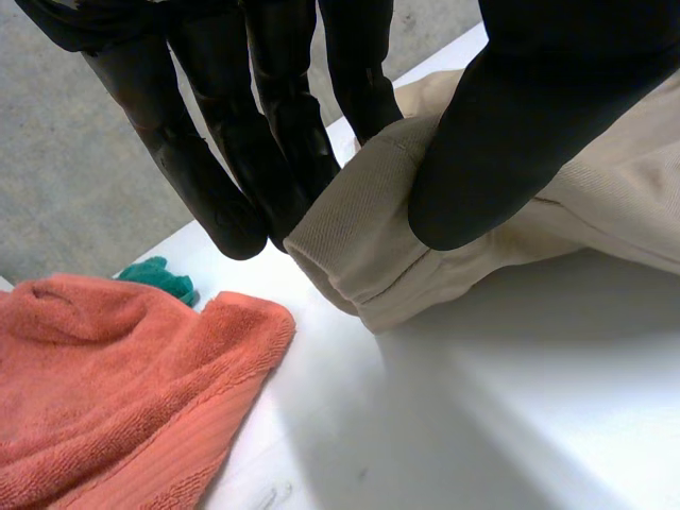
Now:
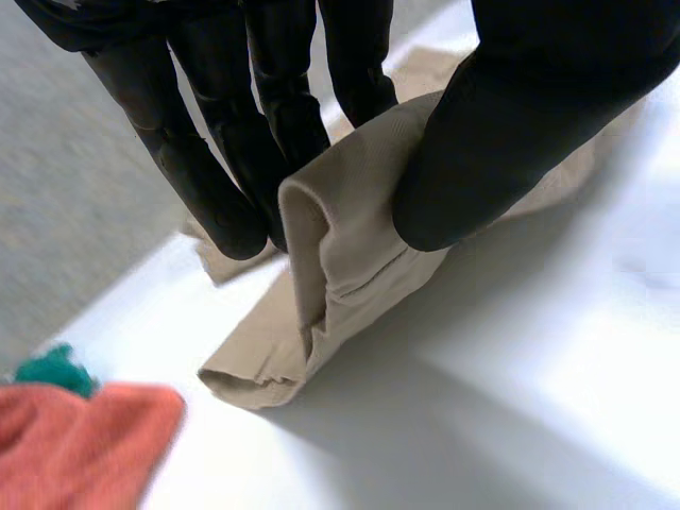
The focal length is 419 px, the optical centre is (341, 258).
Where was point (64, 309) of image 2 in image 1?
[160, 226]
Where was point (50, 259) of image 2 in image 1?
[153, 176]
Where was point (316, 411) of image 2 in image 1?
[463, 342]
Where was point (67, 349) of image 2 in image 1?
[164, 262]
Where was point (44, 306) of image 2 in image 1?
[143, 220]
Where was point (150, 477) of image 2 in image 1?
[264, 384]
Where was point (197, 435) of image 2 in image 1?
[314, 351]
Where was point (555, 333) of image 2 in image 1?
out of view
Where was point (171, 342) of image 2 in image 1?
[275, 264]
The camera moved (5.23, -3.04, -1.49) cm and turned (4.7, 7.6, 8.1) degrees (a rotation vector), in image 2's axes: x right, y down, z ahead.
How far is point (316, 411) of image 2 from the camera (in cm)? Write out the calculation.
Match in image 1: (463, 342)
Lens distortion: small
Corrected for the turn = (463, 342) rotated by (-4.7, -7.6, -8.1) degrees = (419, 361)
Disparity in x = 419 − 316 = 103 px
Pixels from centre = 419 − 341 = 78 px
Depth = (focal length × move right − pixels from centre × move ahead) ÷ disparity = (419 × 5.23 − 78 × (-1.49)) ÷ 103 = (2191.37 − (-116.22)) ÷ 103 = 2307.59 ÷ 103 = 22.4 cm
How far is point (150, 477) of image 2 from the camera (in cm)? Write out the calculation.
Match in image 1: (264, 384)
Lens distortion: small
Corrected for the turn = (264, 384) rotated by (-4.7, -7.6, -8.1) degrees = (224, 442)
Disparity in x = 224 − 150 = 74 px
Pixels from centre = 224 − 341 = -117 px
Depth = (focal length × move right − pixels from centre × move ahead) ÷ disparity = (419 × 5.23 − (-117) × (-1.49)) ÷ 74 = (2191.37 − 174.33) ÷ 74 = 2017.04 ÷ 74 = 27.3 cm
